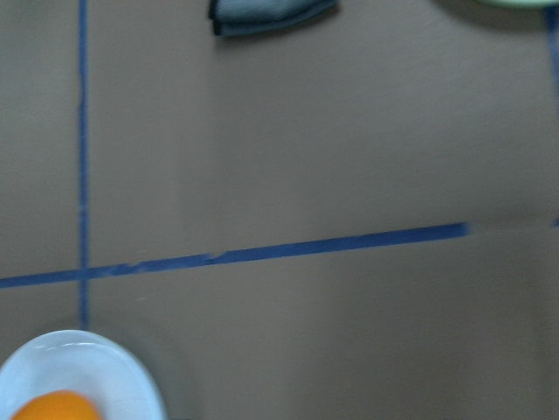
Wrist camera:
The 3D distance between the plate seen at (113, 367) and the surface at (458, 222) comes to 30 centimeters.
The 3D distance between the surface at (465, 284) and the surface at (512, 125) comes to 12 centimeters.
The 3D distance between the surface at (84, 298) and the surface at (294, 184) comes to 22 centimeters.
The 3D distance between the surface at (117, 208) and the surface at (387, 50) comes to 27 centimeters.
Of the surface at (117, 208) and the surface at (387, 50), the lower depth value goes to the surface at (387, 50).
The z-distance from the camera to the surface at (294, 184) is 32 centimeters.
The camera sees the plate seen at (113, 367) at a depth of 34 centimeters.
